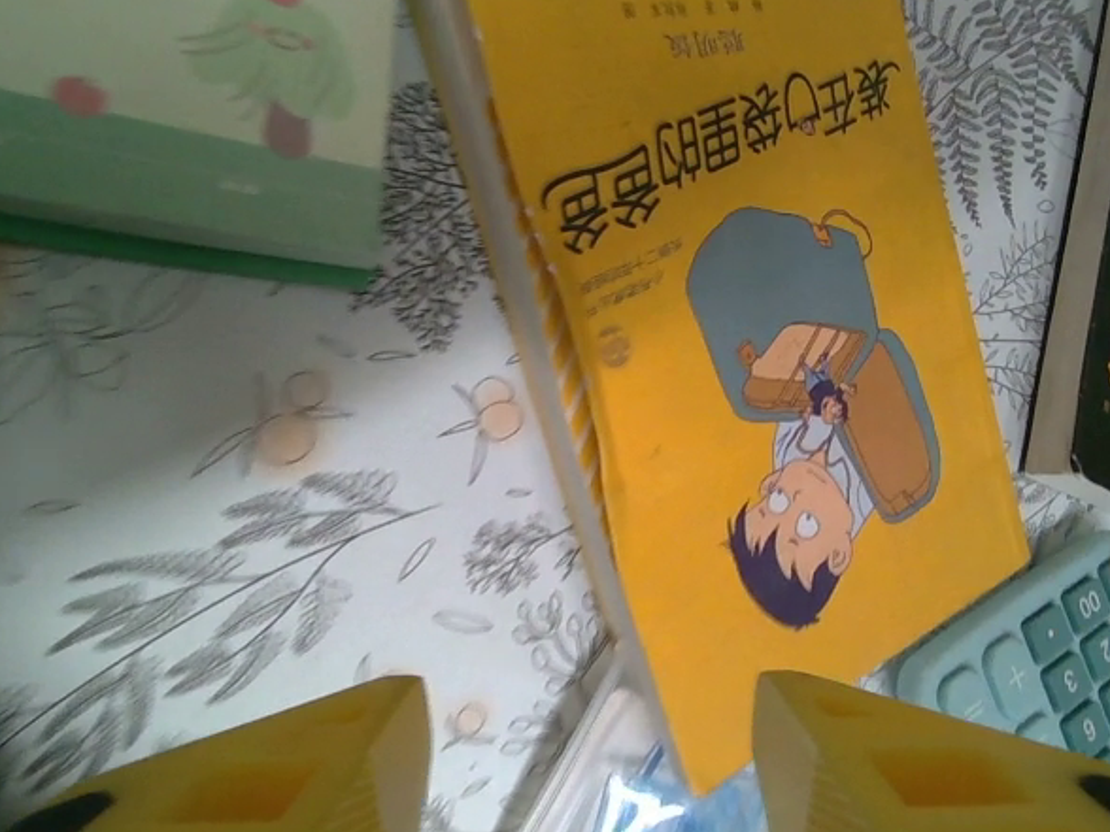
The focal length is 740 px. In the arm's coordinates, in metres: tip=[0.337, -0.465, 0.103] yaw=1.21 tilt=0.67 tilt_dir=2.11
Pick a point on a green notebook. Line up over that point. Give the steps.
Green notebook: at (178, 116)
Spot straight below the gripper: (431, 609)
Error right in the picture ≈ -0.052 m
Error up in the picture ≈ 0.095 m
Picture right, in the arm's axes = (cos(yaw), sin(yaw)) = (cos(1.21), sin(1.21)) = (0.353, 0.936)
Picture up, in the arm's axes = (-sin(yaw), cos(yaw)) = (-0.936, 0.353)
Move = error right * picture right + error up * picture up = -0.052 * (0.353, 0.936) + 0.095 * (-0.936, 0.353) = (-0.107, -0.015) m
Target = tip + move = (0.337, -0.465) + (-0.107, -0.015) = (0.230, -0.480) m
Length of the move = sqrt((-0.107)^2 + (-0.015)^2) = 0.108 m
Lined up before the move (within 0.02 m)? 0.108 >= 0.02, so no
